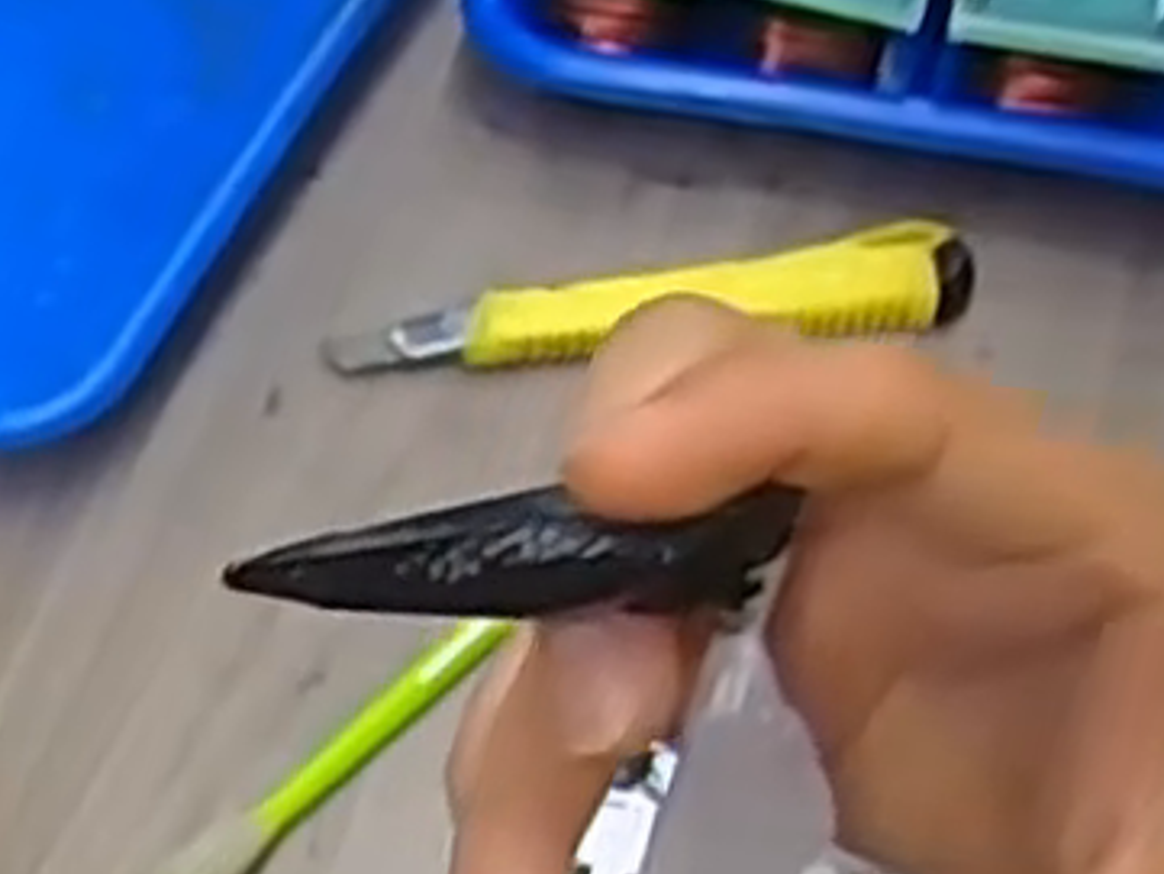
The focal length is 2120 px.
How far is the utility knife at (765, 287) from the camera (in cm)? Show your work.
Edge pixels: (333, 340), (973, 283)
Actual size parallel to the image plane: about 14.0 cm
Size in the image = sqrt((973 - 333)^2 + (340 - 283)^2) = 643 px
Depth = focal length * actual size / size in the image = 2120 * 14.0 / 643 = 46.2 cm
